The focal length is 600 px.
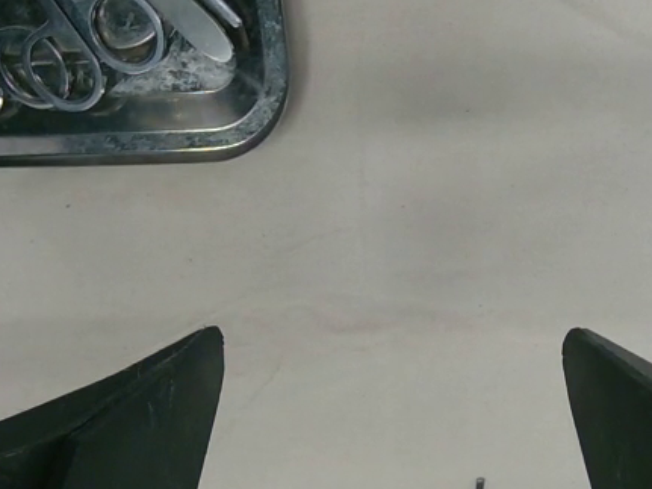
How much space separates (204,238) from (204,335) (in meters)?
0.114

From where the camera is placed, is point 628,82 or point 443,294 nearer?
point 628,82

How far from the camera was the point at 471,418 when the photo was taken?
10.77 inches

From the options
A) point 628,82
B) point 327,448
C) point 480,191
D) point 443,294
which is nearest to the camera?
point 628,82

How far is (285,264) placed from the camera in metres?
0.251

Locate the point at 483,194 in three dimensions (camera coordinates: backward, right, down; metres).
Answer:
(-0.223, 0.060, -0.019)

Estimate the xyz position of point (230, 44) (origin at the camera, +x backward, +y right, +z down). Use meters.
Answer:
(-0.211, -0.032, -0.068)

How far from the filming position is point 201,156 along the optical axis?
0.763 feet

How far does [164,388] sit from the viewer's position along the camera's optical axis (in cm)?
11.6

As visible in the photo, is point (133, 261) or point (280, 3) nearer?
point (280, 3)

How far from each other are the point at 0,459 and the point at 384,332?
0.196 m

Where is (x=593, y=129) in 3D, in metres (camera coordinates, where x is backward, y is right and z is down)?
(-0.204, 0.095, -0.041)

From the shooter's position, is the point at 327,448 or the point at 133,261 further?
the point at 327,448

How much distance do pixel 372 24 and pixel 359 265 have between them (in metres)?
0.093

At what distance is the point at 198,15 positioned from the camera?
0.208 m

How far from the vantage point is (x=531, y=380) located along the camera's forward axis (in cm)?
25.8

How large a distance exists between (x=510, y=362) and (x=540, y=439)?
50mm

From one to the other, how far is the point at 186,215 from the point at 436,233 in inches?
3.94

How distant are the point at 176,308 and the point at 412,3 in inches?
6.31

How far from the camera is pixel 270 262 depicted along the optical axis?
0.251 metres

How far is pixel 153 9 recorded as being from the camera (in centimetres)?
21.0

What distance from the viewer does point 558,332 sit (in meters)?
0.244

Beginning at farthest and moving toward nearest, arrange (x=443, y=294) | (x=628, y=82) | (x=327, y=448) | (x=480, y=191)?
(x=327, y=448)
(x=443, y=294)
(x=480, y=191)
(x=628, y=82)
